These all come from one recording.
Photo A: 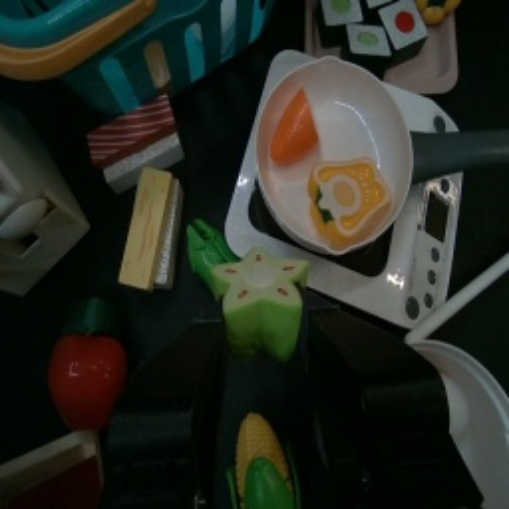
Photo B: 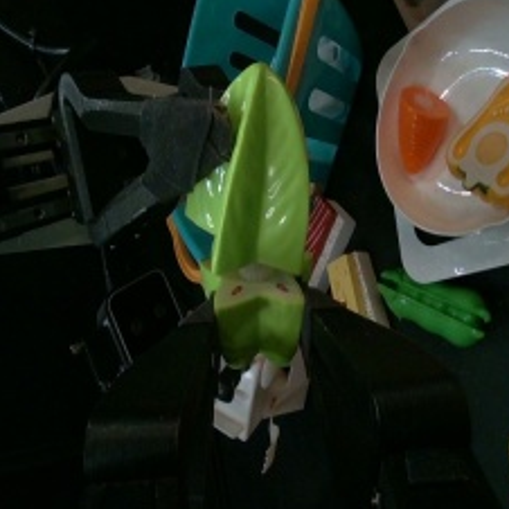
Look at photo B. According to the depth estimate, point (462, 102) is 0.288 m from the camera.
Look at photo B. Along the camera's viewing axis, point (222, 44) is 0.483 m out.
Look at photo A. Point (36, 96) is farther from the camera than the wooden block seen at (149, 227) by 0.059 m.
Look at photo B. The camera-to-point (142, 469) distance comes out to 0.070 m.
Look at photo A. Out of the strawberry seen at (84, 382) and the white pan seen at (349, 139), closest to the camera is the strawberry.
